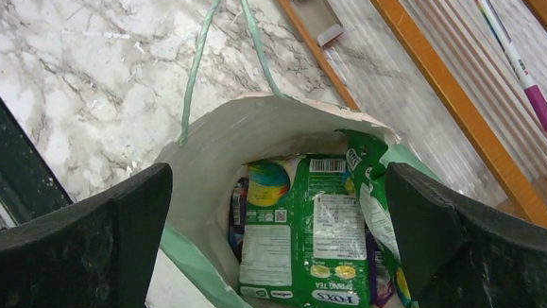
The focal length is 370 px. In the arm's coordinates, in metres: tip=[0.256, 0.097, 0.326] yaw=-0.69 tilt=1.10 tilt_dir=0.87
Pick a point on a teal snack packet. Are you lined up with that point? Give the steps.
Teal snack packet: at (305, 249)
Where the gripper would land if it went straight down: (280, 191)
Gap right in the image ≈ 0.023 m
Gap up in the image ≈ -0.055 m
Image right, in the arm's axes = (cos(yaw), sin(yaw)) = (cos(-0.69), sin(-0.69)) = (0.771, -0.637)
Image up, in the arm's axes = (-sin(yaw), cos(yaw)) = (0.637, 0.771)
Move = gap right × image right + gap up × image up = 0.023 × (0.771, -0.637) + (-0.055) × (0.637, 0.771) = (-0.017, -0.057) m
New position = tip + move = (0.256, 0.097) + (-0.017, -0.057) = (0.239, 0.040) m
Distance to move = √((-0.017)² + (-0.057)²) = 0.059 m
Lined up (within 0.02 m)? 0.059 ≥ 0.02, so no
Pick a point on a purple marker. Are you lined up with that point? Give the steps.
Purple marker: at (546, 117)
Where the gripper would land if it went straight down: (280, 191)
Gap right in the image ≈ 0.226 m
Gap up in the image ≈ 0.057 m
Image right, in the arm's axes = (cos(yaw), sin(yaw)) = (cos(-0.69), sin(-0.69)) = (0.771, -0.637)
Image up, in the arm's axes = (-sin(yaw), cos(yaw)) = (0.637, 0.771)
Move = gap right × image right + gap up × image up = 0.226 × (0.771, -0.637) + 0.057 × (0.637, 0.771) = (0.211, -0.100) m
New position = tip + move = (0.256, 0.097) + (0.211, -0.100) = (0.467, -0.003) m
Distance to move = √(0.211² + (-0.100)²) = 0.233 m
Lined up (within 0.02 m)? 0.233 ≥ 0.02, so no
